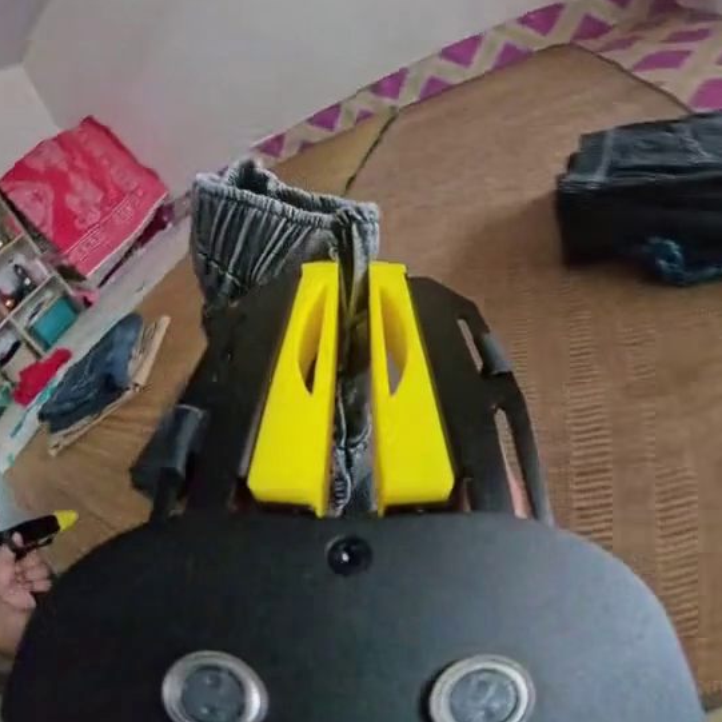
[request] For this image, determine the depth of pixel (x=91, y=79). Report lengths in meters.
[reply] Roughly 2.315 meters.
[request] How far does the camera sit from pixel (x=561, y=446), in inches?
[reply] Roughly 17.0 inches.
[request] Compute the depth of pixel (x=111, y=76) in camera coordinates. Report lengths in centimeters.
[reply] Roughly 228.2 centimeters.
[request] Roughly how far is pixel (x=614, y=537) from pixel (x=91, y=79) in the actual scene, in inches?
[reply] Roughly 174.0 inches.
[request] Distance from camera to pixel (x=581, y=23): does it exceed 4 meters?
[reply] Nope.
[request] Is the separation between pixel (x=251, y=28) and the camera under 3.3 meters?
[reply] Yep.
